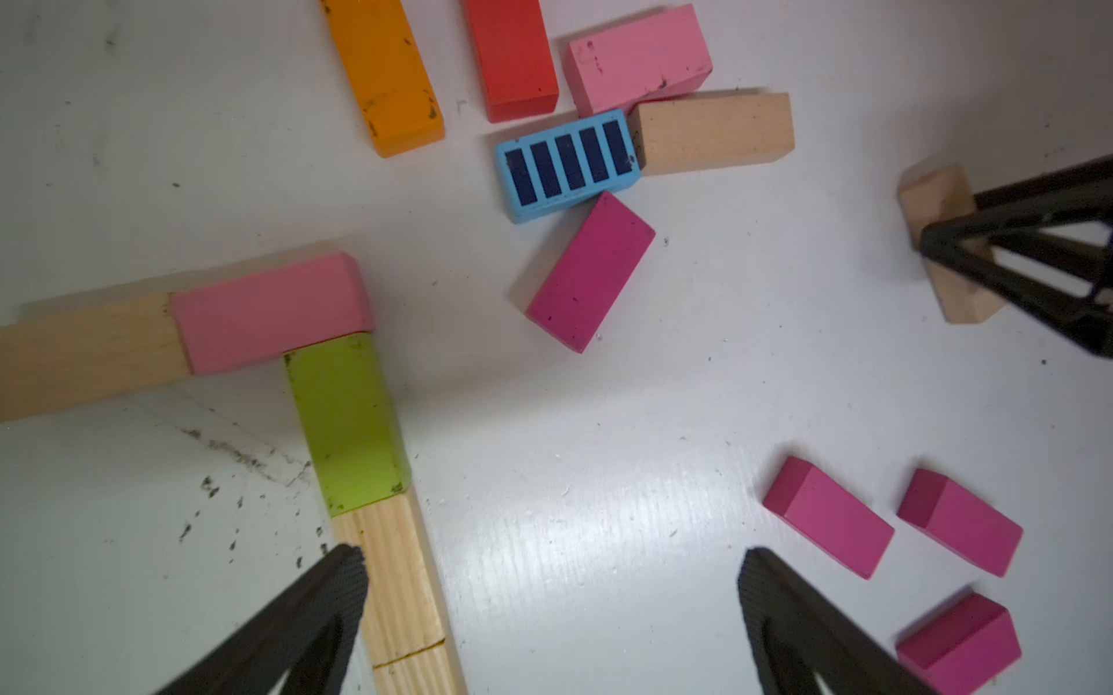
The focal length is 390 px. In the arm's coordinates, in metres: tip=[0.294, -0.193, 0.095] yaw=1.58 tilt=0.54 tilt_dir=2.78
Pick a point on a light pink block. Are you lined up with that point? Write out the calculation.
Light pink block: at (271, 314)
Going straight down, the gripper lands at: (518, 474)
Offset right in the image ≈ -0.091 m
Offset up in the image ≈ 0.063 m
Image right, in the arm's axes = (cos(yaw), sin(yaw)) = (cos(1.58), sin(1.58)) = (-0.009, 1.000)
Image up, in the arm's axes = (-sin(yaw), cos(yaw)) = (-1.000, -0.009)
Move = offset right × image right + offset up × image up = -0.091 × (-0.009, 1.000) + 0.063 × (-1.000, -0.009) = (-0.062, -0.092) m
Target = tip + move = (0.294, -0.193) + (-0.062, -0.092) = (0.232, -0.285) m
Length of the move = √((-0.062)² + (-0.092)²) = 0.111 m
Lined up (within 0.02 m)? 0.111 ≥ 0.02, so no
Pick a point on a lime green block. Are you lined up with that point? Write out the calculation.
Lime green block: at (346, 421)
Going straight down, the gripper lands at: (518, 474)
Offset right in the image ≈ -0.066 m
Offset up in the image ≈ 0.026 m
Image right, in the arm's axes = (cos(yaw), sin(yaw)) = (cos(1.58), sin(1.58)) = (-0.009, 1.000)
Image up, in the arm's axes = (-sin(yaw), cos(yaw)) = (-1.000, -0.009)
Move = offset right × image right + offset up × image up = -0.066 × (-0.009, 1.000) + 0.026 × (-1.000, -0.009) = (-0.025, -0.066) m
Target = tip + move = (0.294, -0.193) + (-0.025, -0.066) = (0.269, -0.259) m
Length of the move = √((-0.025)² + (-0.066)²) = 0.071 m
Lined up (within 0.02 m)? 0.071 ≥ 0.02, so no
